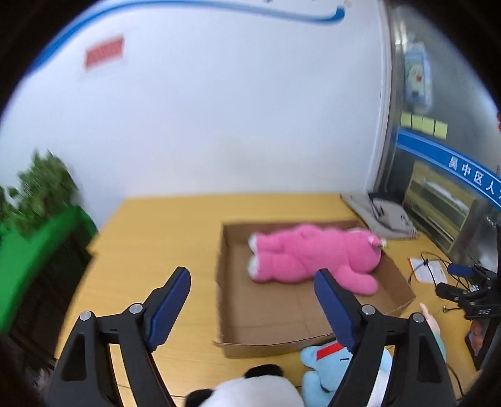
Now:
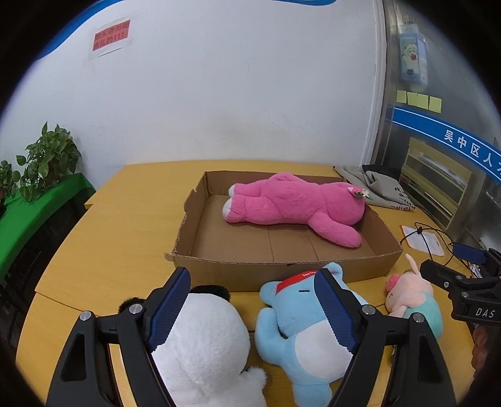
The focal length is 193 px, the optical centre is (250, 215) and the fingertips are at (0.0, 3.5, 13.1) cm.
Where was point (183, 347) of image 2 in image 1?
out of view
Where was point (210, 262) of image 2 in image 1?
[258, 346]
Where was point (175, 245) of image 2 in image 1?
[220, 328]
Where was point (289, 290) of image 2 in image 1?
[331, 358]
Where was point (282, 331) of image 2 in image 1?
[326, 389]
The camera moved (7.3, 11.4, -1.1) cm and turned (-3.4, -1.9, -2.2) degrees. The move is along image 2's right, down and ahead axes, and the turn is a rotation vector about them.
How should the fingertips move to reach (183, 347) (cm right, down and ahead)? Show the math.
Match in image 1: out of view, so can't triangulate
Depth by eye ~ 14.1 cm
Right of the camera ~ -6.2 cm
Down from the camera ~ 12.3 cm
Offset = (right, down, depth) - fingertips = (-6.2, 12.3, 14.1) - (0.0, 3.5, 13.1) = (-6.2, 8.8, 1.0) cm
Between the fingers? no
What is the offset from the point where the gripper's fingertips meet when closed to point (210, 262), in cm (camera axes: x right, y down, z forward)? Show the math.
Match in image 1: (258, 346)
Lens distortion: too large to triangulate
Depth by eye ~ 26.4 cm
Right of the camera ~ -5.7 cm
Down from the camera ~ 6.6 cm
Offset = (right, down, depth) - fingertips = (-5.7, 6.6, 26.4) - (0.0, 3.5, 13.1) = (-5.7, 3.1, 13.3) cm
Between the fingers? no
